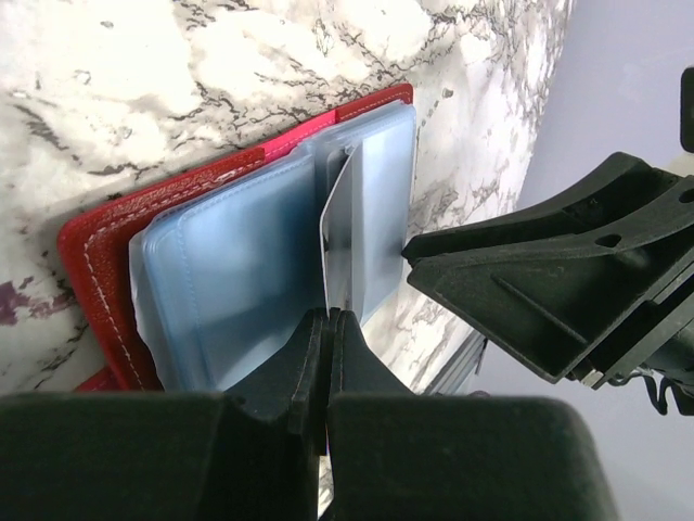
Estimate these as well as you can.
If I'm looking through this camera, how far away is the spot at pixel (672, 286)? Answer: 17.1 centimetres
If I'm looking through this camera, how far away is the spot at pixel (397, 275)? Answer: 22.1 centimetres
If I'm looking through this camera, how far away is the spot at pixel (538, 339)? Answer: 19.7 centimetres
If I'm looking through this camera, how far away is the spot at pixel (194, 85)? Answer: 10.3 centimetres
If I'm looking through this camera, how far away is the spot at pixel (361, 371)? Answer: 8.9 centimetres
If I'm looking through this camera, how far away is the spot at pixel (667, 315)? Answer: 17.4 centimetres
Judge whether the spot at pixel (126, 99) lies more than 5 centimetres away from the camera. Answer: Yes
